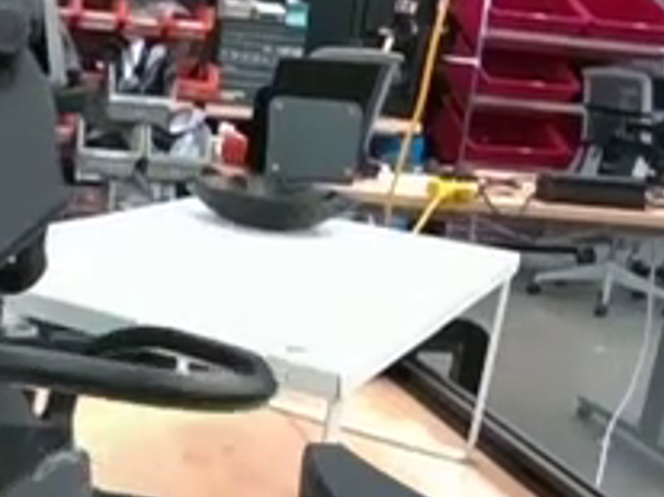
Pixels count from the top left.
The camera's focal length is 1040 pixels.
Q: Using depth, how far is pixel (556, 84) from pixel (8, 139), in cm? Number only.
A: 367.3
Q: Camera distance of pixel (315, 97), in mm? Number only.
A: 2394
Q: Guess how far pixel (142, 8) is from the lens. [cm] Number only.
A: 223.5
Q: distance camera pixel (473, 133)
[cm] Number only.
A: 375.2
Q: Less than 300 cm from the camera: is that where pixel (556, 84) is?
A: no
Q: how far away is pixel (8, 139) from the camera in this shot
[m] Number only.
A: 0.263
